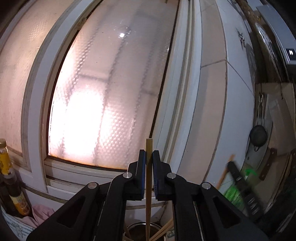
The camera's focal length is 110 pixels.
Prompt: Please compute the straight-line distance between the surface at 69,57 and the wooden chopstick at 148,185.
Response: 37.1 cm

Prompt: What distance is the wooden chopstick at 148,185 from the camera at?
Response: 10.7 cm

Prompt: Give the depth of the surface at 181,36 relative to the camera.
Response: 30.9 cm

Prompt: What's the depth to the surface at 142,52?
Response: 30.9 cm

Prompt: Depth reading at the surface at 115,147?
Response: 31.8 cm

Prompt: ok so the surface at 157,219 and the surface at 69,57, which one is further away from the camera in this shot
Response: the surface at 157,219

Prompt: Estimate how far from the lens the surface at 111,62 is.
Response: 28.2 cm

